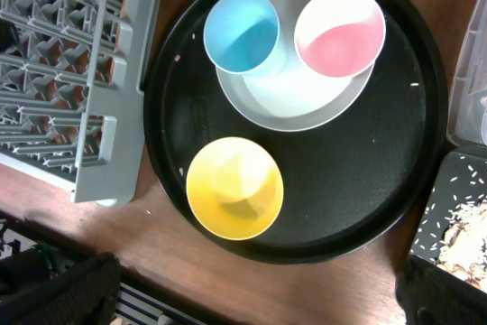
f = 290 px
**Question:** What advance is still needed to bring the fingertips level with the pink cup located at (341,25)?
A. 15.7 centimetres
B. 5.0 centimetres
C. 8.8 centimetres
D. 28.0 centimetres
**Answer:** D.

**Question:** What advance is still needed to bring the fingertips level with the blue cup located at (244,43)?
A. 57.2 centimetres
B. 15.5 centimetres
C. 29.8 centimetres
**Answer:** C.

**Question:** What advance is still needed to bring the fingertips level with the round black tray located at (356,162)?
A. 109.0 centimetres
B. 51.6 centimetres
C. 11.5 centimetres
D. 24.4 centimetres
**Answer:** D.

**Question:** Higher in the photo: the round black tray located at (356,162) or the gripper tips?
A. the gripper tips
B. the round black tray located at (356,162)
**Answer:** B.

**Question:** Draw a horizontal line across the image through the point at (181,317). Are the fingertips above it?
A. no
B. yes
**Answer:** B.

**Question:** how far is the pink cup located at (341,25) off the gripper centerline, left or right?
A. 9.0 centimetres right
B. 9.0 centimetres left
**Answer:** A.

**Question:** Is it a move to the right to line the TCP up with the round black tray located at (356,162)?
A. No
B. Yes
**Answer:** B.

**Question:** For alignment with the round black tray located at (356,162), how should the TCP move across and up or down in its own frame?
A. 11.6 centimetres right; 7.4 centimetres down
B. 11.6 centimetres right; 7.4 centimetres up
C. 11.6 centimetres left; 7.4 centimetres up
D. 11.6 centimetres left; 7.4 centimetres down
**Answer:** A.

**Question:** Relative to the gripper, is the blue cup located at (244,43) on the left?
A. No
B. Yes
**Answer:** B.

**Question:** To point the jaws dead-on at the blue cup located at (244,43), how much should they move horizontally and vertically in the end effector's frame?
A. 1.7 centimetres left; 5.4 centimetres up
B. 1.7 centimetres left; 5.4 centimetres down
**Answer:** A.

